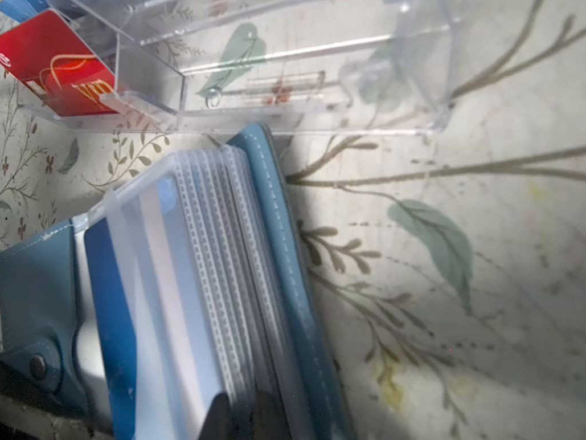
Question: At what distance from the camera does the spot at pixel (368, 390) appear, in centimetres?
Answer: The spot at pixel (368, 390) is at a depth of 10.3cm.

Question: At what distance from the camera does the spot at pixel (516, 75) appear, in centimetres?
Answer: The z-distance from the camera to the spot at pixel (516, 75) is 8.7cm.

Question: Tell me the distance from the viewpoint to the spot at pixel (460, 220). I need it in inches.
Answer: The depth of the spot at pixel (460, 220) is 3.6in.

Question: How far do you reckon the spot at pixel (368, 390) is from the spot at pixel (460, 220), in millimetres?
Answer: The distance of the spot at pixel (368, 390) from the spot at pixel (460, 220) is about 46mm.

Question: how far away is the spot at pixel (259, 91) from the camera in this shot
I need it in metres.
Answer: The camera is separated from the spot at pixel (259, 91) by 0.127m.

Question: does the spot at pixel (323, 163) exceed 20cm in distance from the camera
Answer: No.

